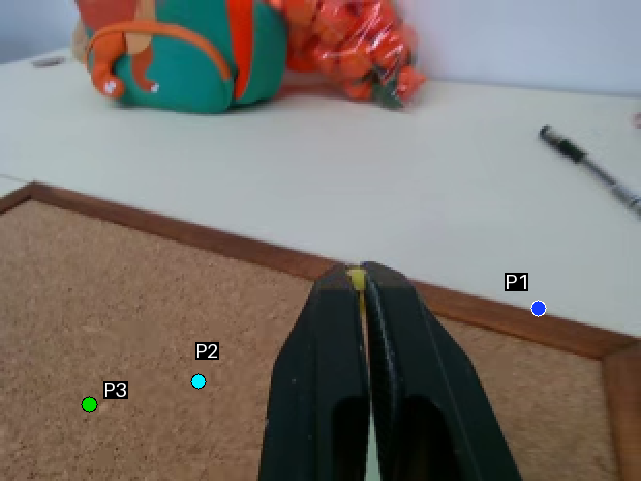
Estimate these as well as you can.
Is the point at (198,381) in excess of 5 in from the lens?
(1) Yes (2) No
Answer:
1
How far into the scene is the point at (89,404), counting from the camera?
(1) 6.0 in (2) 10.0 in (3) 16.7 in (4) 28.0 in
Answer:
1
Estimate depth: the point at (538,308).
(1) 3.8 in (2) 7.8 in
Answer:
2
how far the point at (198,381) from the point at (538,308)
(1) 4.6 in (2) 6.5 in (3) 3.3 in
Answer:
2
